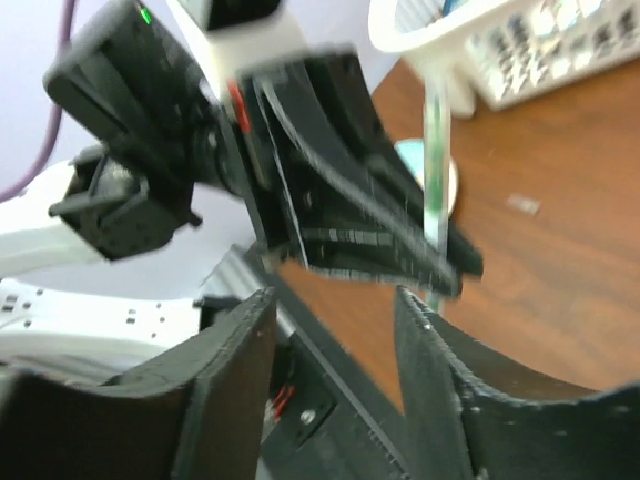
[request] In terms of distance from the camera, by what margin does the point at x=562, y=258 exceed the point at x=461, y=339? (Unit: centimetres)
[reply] 30.7 centimeters.
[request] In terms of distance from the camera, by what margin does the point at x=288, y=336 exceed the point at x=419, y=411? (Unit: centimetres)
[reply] 49.2 centimeters.
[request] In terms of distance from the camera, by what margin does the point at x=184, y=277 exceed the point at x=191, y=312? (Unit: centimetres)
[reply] 30.3 centimeters.
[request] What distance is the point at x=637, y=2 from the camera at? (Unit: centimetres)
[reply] That's 40.3 centimeters.
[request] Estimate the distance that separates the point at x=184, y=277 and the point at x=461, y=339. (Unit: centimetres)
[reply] ~72.3 centimeters
